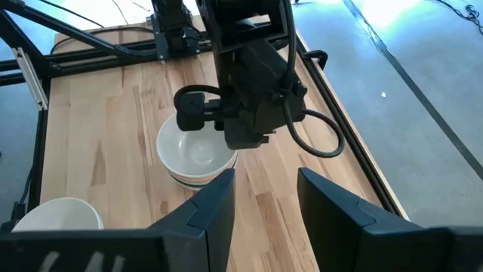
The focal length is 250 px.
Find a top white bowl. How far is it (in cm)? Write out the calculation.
Position in the image: (195, 153)
Endpoints: (157, 141), (233, 156)
Apparent size = sqrt((233 - 157)**2 + (156 - 141)**2) = 77 px
True size ~ 14.8 cm
Depth = focal length * true size / apparent size = 250 * 14.8 / 77 = 48.1 cm
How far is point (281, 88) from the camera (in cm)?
23.9
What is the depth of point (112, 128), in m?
0.621
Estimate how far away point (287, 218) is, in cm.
53.9
